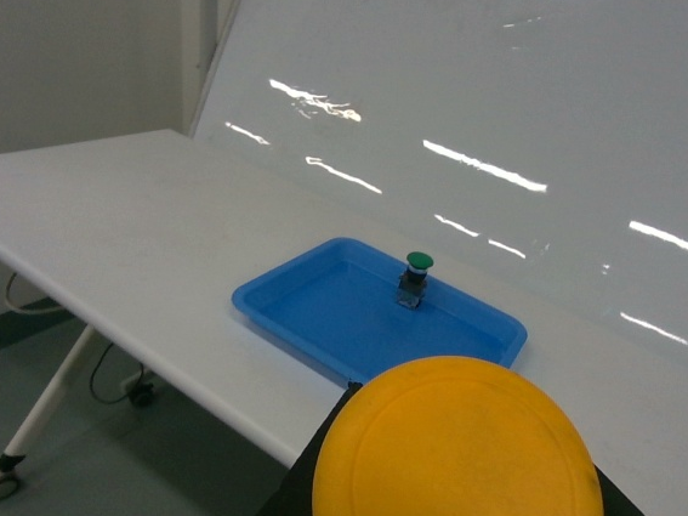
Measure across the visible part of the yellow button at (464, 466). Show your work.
True size ≈ 4.0 cm
Opposite edges: (317, 466), (592, 466)
Size in the image = 592 − 317 = 275 px
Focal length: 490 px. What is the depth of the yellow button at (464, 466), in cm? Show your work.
Distance from the camera = focal length × true size ÷ size in the image = 490 × 4.0 ÷ 275 = 7.1 cm
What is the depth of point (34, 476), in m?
1.117
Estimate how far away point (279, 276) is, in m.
0.646
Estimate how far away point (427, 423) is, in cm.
6.9
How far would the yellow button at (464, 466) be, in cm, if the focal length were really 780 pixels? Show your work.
Distance from the camera = focal length × true size ÷ size in the image = 780 × 4.0 ÷ 275 = 11.3 cm
